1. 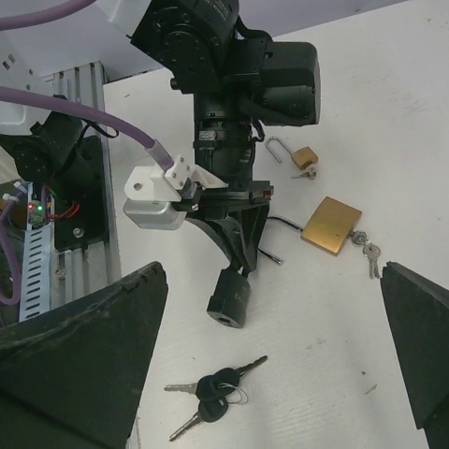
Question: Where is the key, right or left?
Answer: right

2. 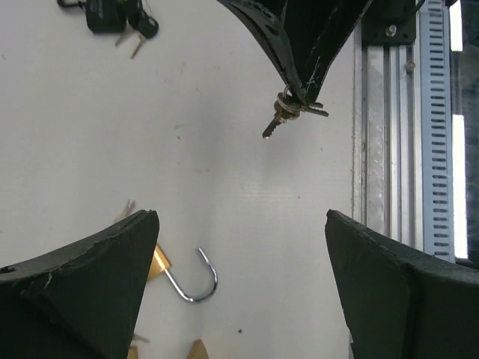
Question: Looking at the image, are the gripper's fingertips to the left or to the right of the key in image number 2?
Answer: right

